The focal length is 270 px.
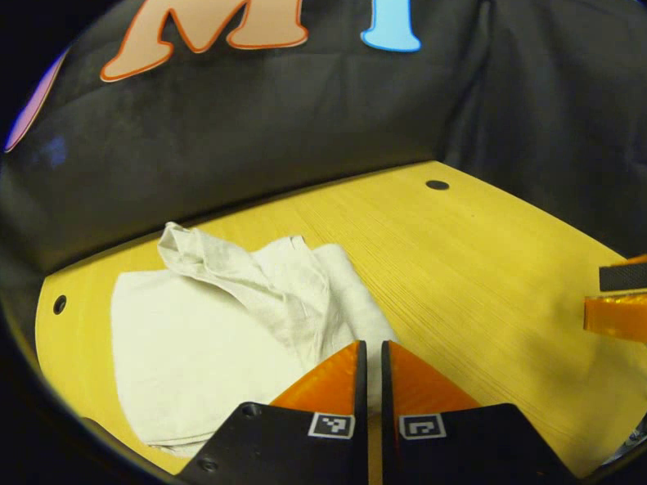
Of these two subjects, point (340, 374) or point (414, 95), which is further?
point (414, 95)

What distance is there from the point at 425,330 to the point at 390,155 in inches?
18.50

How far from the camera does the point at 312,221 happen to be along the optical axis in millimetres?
444

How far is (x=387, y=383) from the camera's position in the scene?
9.7 cm

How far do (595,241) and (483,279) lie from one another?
36.3 cm

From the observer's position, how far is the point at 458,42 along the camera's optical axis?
1.363 feet

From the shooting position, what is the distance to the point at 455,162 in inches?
26.67

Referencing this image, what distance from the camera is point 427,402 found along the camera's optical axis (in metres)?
0.08

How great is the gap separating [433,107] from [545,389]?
67.5 cm

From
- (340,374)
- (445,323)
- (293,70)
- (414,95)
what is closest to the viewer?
(340,374)

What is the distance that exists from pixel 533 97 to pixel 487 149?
0.808 ft

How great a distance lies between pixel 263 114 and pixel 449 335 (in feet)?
1.49

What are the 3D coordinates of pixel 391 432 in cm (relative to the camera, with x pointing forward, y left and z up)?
(6.5, -1.8, -7.4)

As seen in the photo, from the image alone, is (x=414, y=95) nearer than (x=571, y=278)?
No

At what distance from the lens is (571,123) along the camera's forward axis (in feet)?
1.22

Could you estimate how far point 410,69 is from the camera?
43.1 cm

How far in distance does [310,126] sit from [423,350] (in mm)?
440

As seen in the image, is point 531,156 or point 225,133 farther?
point 531,156

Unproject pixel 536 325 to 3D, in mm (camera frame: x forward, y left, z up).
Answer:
(223, -248, -120)

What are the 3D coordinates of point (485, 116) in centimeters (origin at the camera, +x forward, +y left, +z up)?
(58.3, -46.2, 43.4)

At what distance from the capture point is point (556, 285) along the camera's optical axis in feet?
0.87

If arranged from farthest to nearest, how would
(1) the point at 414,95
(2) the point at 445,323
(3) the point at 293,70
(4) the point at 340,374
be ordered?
(1) the point at 414,95 → (3) the point at 293,70 → (2) the point at 445,323 → (4) the point at 340,374

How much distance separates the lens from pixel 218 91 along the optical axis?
1.064ft
